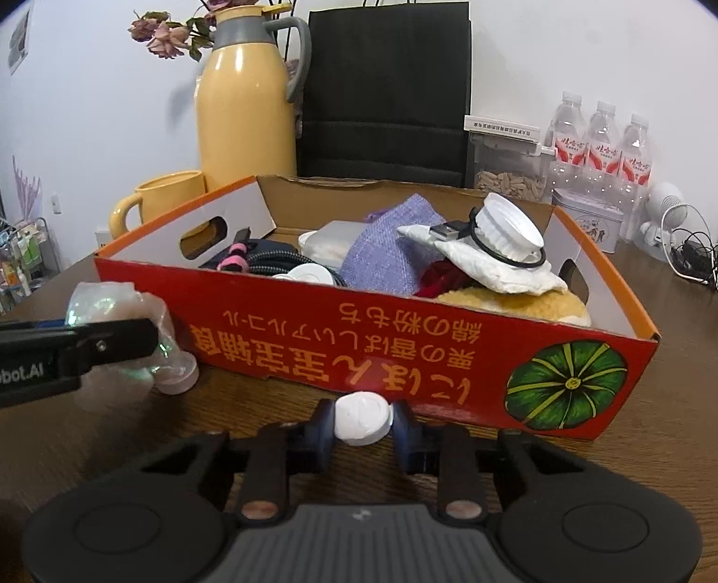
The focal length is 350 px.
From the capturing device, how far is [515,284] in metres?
0.149

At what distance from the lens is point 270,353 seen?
172 millimetres

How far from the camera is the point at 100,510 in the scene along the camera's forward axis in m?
0.041

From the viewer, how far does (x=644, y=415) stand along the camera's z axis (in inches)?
6.14

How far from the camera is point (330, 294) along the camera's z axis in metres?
0.142

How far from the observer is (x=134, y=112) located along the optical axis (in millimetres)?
728

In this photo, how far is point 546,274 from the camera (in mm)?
163

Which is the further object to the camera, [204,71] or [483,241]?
[204,71]

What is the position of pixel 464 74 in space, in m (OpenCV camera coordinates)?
(0.139, -0.297, 0.388)

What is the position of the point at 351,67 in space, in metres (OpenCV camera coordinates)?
(-0.012, -0.342, 0.448)

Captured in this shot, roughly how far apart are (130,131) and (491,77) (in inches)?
36.24

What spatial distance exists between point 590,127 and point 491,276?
0.488 metres

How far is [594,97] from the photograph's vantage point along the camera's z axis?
41.3cm

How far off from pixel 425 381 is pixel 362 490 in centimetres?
5.7

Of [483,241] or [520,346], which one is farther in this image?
[483,241]

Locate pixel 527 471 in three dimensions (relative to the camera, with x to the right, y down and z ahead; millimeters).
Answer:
(38, 39, 63)

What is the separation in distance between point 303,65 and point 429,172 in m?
0.231

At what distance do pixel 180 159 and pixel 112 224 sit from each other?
510 millimetres

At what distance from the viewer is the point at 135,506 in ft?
0.148

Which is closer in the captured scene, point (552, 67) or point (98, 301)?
point (98, 301)

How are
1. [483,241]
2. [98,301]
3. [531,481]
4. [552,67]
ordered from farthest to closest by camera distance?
[552,67] → [483,241] → [98,301] → [531,481]

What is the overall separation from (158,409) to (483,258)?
193mm

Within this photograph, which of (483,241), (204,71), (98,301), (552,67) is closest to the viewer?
(98,301)
